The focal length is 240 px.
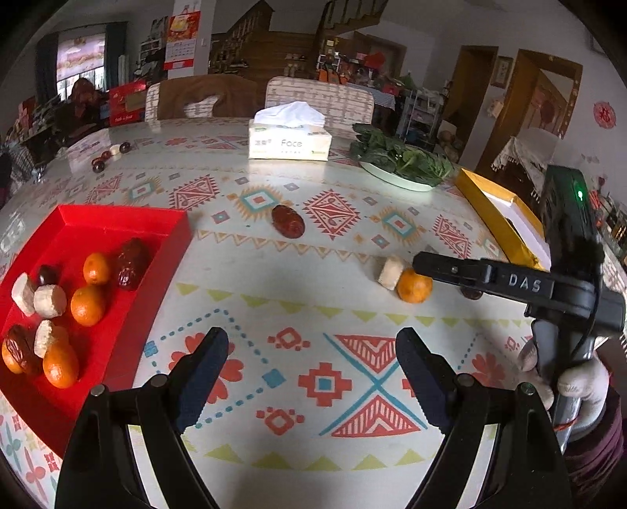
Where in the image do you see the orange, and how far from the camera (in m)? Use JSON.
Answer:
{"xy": [414, 287], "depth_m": 0.196}

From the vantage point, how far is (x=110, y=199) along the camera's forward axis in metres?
0.250

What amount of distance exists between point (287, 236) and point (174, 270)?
11.5cm

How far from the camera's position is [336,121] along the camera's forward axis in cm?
78.6

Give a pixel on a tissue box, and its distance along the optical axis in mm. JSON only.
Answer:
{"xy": [288, 142], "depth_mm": 354}

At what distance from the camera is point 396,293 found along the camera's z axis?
0.218 metres

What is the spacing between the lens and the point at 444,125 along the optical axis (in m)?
2.826

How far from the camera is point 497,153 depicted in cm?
180.5

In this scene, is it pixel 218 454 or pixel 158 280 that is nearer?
pixel 218 454

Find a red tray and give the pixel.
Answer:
(97,231)

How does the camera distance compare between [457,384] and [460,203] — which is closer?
[457,384]

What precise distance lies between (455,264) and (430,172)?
28.4cm

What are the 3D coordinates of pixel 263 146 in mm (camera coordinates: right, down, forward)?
(-78, -188, 349)

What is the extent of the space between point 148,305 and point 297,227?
154 millimetres

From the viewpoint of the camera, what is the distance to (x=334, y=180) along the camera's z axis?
0.356 meters

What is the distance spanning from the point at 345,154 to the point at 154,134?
1.550ft

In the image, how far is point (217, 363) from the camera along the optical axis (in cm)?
9.4

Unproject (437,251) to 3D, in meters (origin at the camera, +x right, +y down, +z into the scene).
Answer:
(0.158, -0.016, 0.277)

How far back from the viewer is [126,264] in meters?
0.155

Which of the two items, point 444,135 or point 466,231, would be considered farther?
point 444,135

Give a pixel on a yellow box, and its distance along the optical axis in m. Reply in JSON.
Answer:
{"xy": [494, 219], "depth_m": 0.340}
